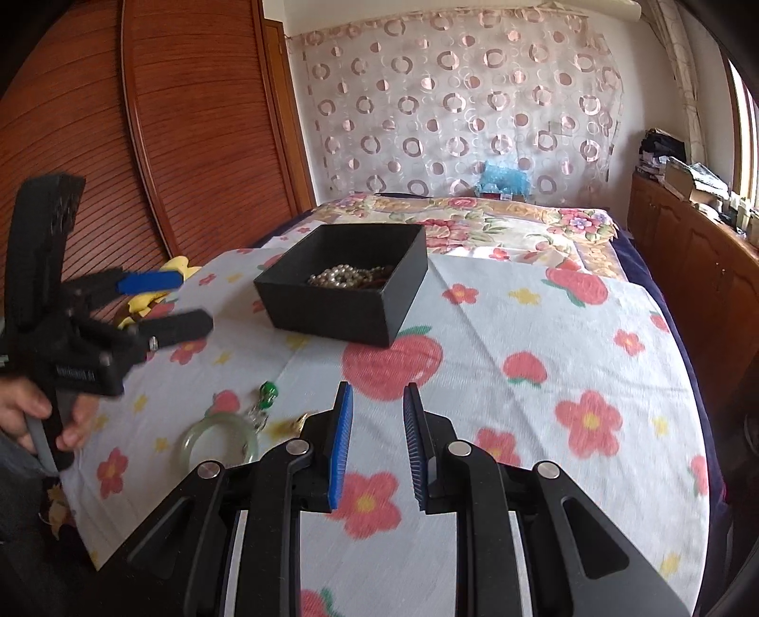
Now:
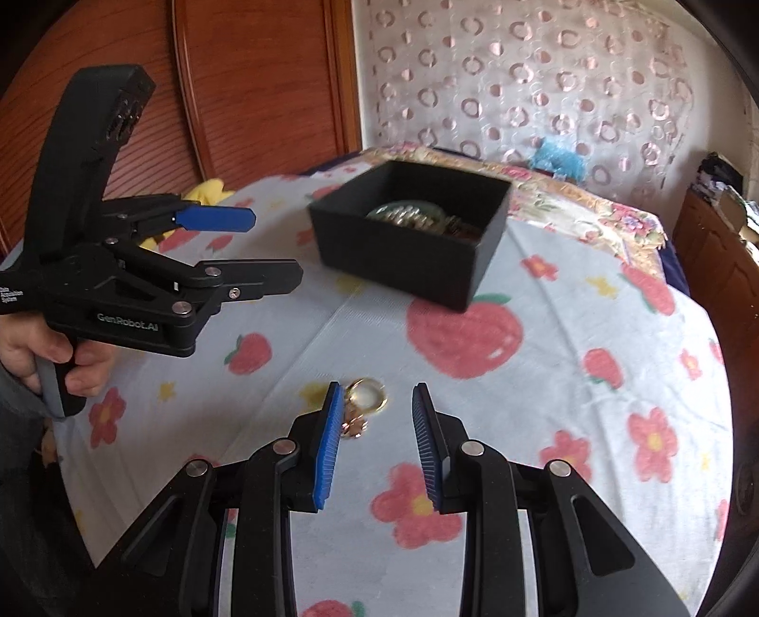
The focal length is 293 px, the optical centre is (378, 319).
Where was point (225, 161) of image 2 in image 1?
[186, 237]
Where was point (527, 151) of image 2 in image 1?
[472, 178]
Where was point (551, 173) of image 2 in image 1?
[498, 195]
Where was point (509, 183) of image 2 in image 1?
[423, 225]
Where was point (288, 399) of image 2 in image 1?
[255, 437]
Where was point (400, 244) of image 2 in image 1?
[327, 302]
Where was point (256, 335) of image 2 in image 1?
[227, 391]
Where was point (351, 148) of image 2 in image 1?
[304, 207]
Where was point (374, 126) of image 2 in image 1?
[324, 181]
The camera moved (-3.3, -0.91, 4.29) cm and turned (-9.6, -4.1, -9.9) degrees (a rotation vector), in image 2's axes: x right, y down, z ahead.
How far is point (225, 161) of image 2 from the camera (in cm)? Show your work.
In image 1: (186, 237)
Lens distortion: too large to triangulate
Estimated depth ≈ 77.7 cm
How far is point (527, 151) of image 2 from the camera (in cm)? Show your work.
In image 1: (472, 178)
Lens distortion: too large to triangulate
Estimated depth ≈ 154.6 cm
